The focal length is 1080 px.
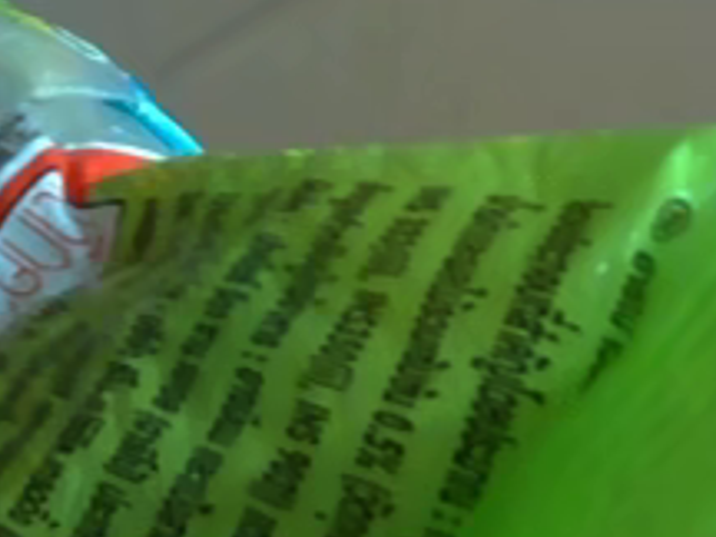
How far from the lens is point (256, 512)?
7.0 cm

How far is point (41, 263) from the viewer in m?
0.094

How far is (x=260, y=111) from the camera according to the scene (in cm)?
32.1

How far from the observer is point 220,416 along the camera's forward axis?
0.074 meters

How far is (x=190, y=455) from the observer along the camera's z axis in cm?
7.3

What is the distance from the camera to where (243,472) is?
7.1cm

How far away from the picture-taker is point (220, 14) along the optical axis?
0.996ft

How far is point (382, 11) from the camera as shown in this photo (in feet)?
0.993
